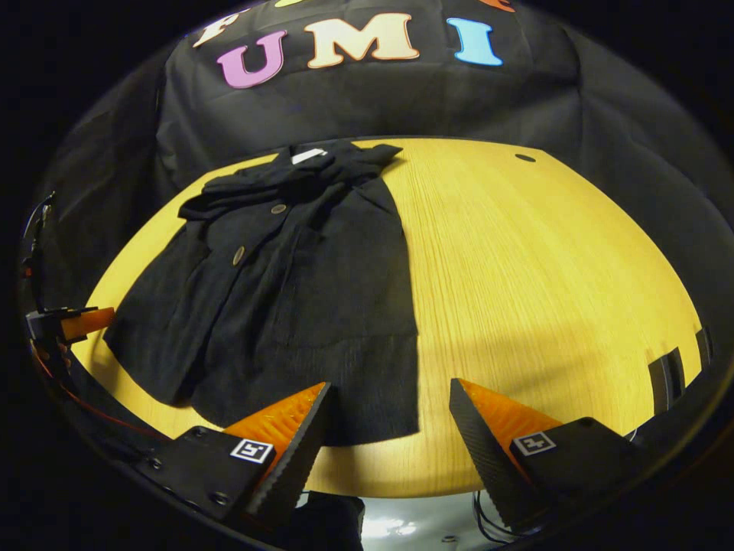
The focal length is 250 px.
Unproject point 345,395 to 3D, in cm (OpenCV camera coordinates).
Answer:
(-1.4, 8.4, 14.0)

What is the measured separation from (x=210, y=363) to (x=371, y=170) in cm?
35.7

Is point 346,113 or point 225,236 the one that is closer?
point 225,236

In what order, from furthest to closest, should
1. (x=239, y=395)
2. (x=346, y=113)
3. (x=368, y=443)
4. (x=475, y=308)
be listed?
(x=346, y=113), (x=475, y=308), (x=239, y=395), (x=368, y=443)

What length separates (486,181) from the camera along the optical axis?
350 millimetres

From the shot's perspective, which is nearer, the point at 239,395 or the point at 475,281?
the point at 239,395

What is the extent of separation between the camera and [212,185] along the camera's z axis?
0.33 m

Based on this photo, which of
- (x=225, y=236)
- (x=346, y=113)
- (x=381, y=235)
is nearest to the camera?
(x=381, y=235)

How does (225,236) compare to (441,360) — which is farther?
(225,236)

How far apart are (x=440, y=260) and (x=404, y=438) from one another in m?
0.17

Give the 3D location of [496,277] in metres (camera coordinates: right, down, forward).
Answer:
(0.112, -0.001, 0.198)

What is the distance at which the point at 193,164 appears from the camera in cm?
78.8

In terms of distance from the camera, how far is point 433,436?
0.374ft

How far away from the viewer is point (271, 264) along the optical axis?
228 millimetres

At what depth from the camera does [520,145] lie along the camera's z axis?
689 mm

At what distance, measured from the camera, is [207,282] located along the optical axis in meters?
0.23

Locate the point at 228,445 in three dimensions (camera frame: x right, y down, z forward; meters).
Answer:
(-0.052, 0.066, 0.059)

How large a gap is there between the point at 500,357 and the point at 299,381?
0.456ft

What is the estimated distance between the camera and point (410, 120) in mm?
701

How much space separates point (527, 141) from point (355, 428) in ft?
3.46

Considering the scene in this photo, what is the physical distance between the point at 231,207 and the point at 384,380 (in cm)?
36.8

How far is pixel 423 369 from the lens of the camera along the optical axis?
148 millimetres

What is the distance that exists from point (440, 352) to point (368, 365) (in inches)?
1.95
